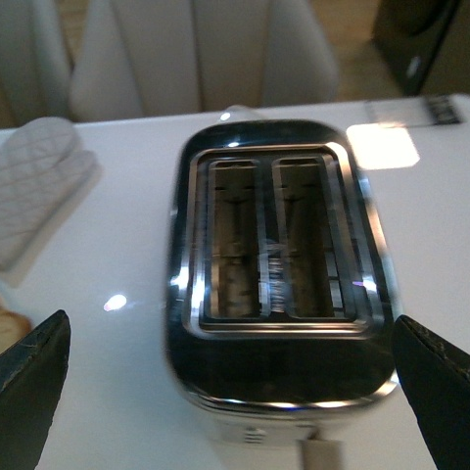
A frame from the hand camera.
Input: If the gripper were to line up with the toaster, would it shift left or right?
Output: right
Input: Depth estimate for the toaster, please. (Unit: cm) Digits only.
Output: 24.8
